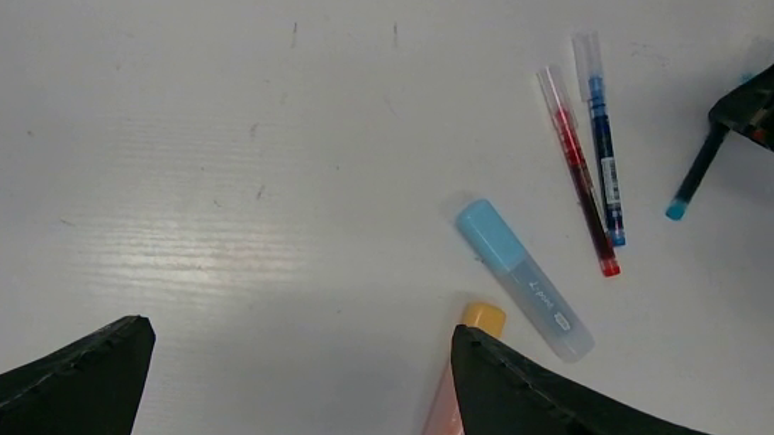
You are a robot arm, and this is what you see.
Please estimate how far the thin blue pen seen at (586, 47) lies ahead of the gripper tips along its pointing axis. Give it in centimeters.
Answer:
26.5
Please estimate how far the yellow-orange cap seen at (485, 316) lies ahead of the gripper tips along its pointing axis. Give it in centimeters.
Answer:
11.1
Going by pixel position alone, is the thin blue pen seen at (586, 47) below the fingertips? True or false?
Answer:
false
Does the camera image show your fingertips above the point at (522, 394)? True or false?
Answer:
true
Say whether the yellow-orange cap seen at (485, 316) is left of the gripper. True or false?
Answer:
false
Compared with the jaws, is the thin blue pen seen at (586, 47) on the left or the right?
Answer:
right
